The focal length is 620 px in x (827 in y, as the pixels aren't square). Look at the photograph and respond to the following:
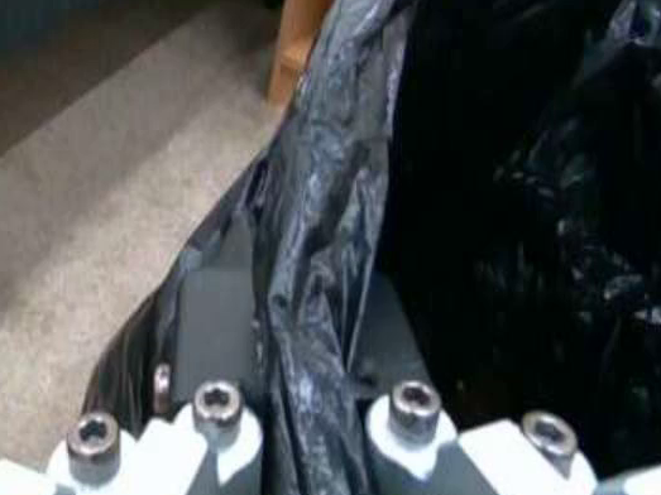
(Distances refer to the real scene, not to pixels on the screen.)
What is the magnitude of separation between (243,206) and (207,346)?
0.125 feet

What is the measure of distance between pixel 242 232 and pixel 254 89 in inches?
36.87

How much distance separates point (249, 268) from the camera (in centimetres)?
11.8

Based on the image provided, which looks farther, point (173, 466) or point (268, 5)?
point (268, 5)

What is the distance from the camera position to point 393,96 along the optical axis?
12.4cm

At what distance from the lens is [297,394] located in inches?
3.72

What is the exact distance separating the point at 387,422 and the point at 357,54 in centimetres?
5.6

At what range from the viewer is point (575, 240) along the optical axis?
8.52 inches

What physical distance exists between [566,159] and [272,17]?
1.130 m

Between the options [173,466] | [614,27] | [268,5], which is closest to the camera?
[173,466]

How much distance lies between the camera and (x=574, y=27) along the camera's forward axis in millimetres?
191

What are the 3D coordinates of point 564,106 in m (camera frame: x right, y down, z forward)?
(0.069, -0.032, 0.203)

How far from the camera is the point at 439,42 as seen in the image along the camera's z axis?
0.166 metres

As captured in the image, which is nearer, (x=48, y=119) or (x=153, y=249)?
(x=153, y=249)

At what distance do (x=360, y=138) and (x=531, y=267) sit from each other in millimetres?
120

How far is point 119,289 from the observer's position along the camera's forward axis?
0.634 m

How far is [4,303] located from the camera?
576 mm

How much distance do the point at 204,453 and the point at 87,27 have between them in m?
1.078

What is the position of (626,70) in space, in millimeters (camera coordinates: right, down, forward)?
(83, -38, 197)

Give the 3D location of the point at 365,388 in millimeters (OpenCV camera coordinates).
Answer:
(5, 17, 100)

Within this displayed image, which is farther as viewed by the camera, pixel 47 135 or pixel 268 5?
pixel 268 5

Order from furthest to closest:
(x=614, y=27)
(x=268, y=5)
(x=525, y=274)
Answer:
(x=268, y=5), (x=525, y=274), (x=614, y=27)

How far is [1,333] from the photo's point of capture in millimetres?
549
